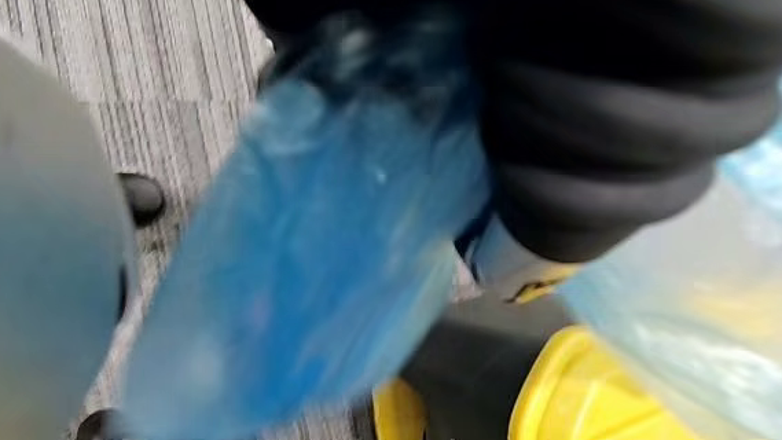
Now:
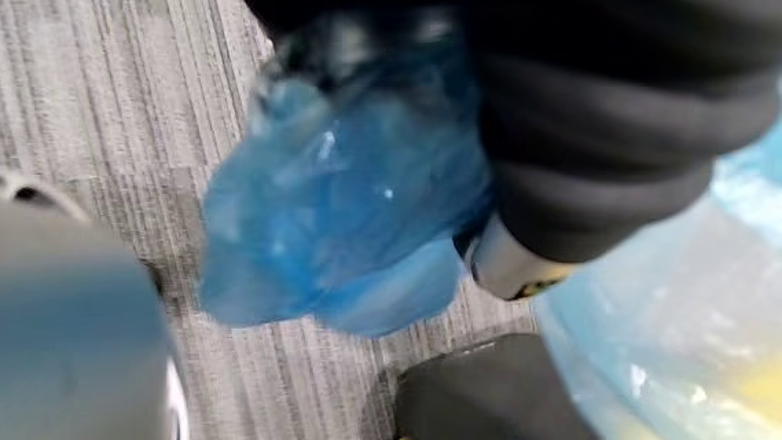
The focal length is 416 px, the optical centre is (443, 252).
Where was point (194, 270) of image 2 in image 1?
[195, 199]
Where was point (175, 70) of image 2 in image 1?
[186, 8]
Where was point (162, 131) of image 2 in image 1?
[171, 64]
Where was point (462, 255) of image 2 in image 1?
on the gripper
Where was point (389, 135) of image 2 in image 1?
moved
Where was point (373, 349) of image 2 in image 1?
hidden
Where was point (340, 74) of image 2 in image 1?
on the gripper
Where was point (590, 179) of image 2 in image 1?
on the gripper
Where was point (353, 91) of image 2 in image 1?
moved
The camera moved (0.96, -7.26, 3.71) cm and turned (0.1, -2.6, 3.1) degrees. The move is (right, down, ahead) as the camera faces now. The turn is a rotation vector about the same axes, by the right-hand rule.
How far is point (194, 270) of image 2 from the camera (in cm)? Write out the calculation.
Same point in image 1: (195, 199)
Lens distortion: small
With the camera's turn undone = (195, 199) rotated by (-0.1, 2.6, -3.1) degrees = (218, 214)
Shift in y = 214 - 270 = -56 px
Pixels from centre = 214 - 252 = -38 px
Depth = (focal length * move down - pixels from centre * move ahead) / shift = (416 * (-7.26) - (-38) * 3.71) / (-56) = (-3020.16 - (-140.98)) / (-56) = -2879.18 / (-56) = 51.4 cm
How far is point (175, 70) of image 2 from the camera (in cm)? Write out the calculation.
Same point in image 1: (186, 8)
Lens distortion: small
With the camera's turn undone = (186, 8) rotated by (-0.1, 2.6, -3.1) degrees = (199, 29)
Shift in y = 29 - 70 = -41 px
Pixels from centre = 29 - 252 = -223 px
Depth = (focal length * move down - pixels from centre * move ahead) / shift = (416 * (-7.26) - (-223) * 3.71) / (-41) = (-3020.16 - (-827.33)) / (-41) = -2192.83 / (-41) = 53.5 cm
